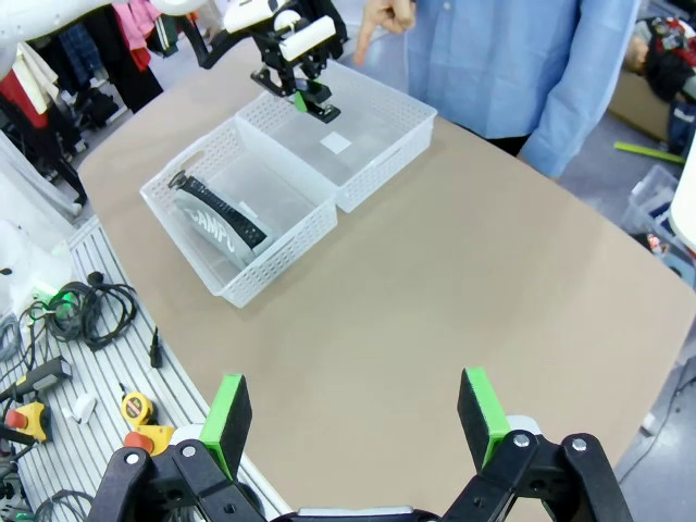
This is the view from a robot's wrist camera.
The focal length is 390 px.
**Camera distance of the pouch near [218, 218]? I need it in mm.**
The pouch near [218, 218] is at a depth of 522 mm.

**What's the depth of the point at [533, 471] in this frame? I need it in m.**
The point at [533, 471] is at a depth of 0.085 m.

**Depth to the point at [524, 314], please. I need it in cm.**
In this image, the depth of the point at [524, 314] is roughly 47.7 cm.

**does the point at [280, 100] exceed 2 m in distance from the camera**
nope

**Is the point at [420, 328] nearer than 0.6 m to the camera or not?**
yep

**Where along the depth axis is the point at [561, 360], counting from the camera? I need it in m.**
The point at [561, 360] has a depth from the camera of 0.440 m.

